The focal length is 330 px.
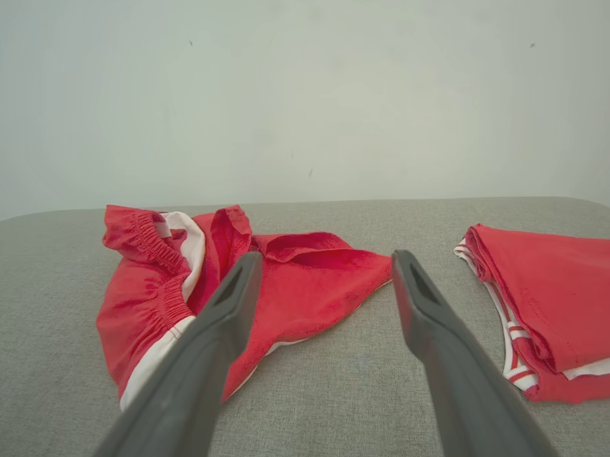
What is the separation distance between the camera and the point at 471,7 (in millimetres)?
488

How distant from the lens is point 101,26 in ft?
2.019

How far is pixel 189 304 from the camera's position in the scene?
0.918 ft

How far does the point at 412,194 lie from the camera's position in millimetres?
627

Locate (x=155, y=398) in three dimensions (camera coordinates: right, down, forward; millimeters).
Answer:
(-29, 32, 63)

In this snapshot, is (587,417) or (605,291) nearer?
(587,417)

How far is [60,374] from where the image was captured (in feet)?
0.835

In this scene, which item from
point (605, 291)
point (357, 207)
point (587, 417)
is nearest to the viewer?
point (587, 417)

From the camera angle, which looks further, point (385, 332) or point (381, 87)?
point (381, 87)

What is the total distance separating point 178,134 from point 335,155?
0.309m

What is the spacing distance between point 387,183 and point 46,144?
2.349 ft

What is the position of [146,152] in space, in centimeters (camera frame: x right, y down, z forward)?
(-31.6, -15.2, 70.1)

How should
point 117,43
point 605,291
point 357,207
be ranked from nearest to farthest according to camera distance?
point 605,291, point 357,207, point 117,43

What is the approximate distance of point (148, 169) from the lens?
71.9cm

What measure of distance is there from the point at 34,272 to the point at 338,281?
350mm

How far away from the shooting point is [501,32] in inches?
19.39

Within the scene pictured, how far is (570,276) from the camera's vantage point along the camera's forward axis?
9.01 inches

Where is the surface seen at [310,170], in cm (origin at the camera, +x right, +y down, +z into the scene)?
(1.2, -11.3, 64.9)

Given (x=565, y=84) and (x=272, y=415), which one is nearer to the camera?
(x=272, y=415)

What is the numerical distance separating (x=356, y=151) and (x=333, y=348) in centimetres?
45.1

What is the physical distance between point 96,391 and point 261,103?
51.3cm

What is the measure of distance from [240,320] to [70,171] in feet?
2.760

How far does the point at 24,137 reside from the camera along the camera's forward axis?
74.4cm
